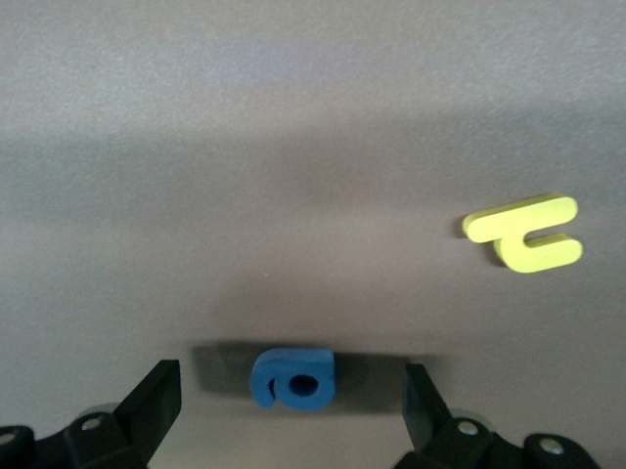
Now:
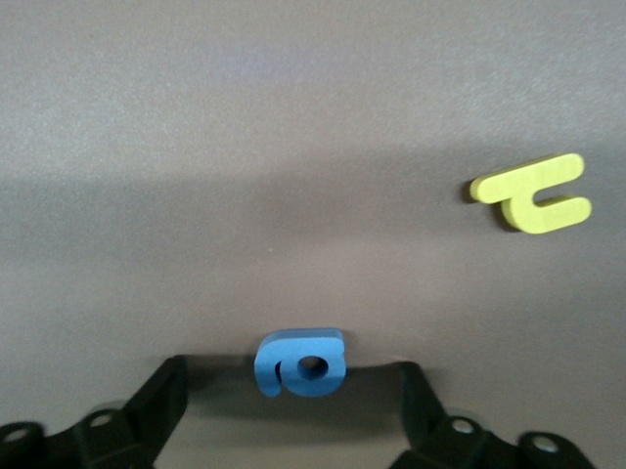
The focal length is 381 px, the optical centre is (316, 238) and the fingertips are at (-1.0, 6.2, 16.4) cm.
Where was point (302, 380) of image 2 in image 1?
[295, 396]
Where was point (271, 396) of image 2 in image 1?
[266, 406]
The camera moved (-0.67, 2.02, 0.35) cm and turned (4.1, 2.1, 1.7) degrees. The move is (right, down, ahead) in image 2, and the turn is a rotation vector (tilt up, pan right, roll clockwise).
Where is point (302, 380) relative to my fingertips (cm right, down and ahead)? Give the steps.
In image 1: (295, 396)
Lens distortion: small
With the camera's turn undone = (295, 396) rotated by (-4.1, -2.1, -1.7) degrees = (285, 430)
Shift in y = 430 - 380 = 50 px
Pixels from centre = 430 - 238 = 192 px
Depth = (focal length * move down - pixels from centre * move ahead) / shift = (381 * 2.02 - 192 * 0.35) / 50 = (769.62 - 67.2) / 50 = 702.42 / 50 = 14.0 cm
Right of the camera = (x - centre x) * depth / focal length = (302 - 316) * 14.0 / 381 = -0.5 cm
Down from the camera = (y - centre y) * depth / focal length = (380 - 238) * 14.0 / 381 = 5.2 cm
Offset = (right, down, depth) - fingertips = (-0.5, 5.2, 14.0) - (-1.0, 6.2, 16.4) = (0.5, -1.0, -2.4) cm
Would closing now pinch that exact spot? maybe
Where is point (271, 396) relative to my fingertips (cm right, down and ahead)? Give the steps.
In image 1: (266, 406)
Lens distortion: small
With the camera's turn undone = (266, 406) rotated by (-4.1, -2.1, -1.7) degrees = (255, 442)
Shift in y = 442 - 396 = 46 px
Pixels from centre = 442 - 238 = 204 px
Depth = (focal length * move down - pixels from centre * move ahead) / shift = (381 * 2.02 - 204 * 0.35) / 46 = (769.62 - 71.4) / 46 = 698.22 / 46 = 15.2 cm
Right of the camera = (x - centre x) * depth / focal length = (271 - 316) * 15.2 / 381 = -1.8 cm
Down from the camera = (y - centre y) * depth / focal length = (396 - 238) * 15.2 / 381 = 6.3 cm
Offset = (right, down, depth) - fingertips = (-1.8, 6.3, 15.2) - (-1.0, 6.2, 16.4) = (-0.8, 0.1, -1.2) cm
Would closing now pinch that exact spot? yes
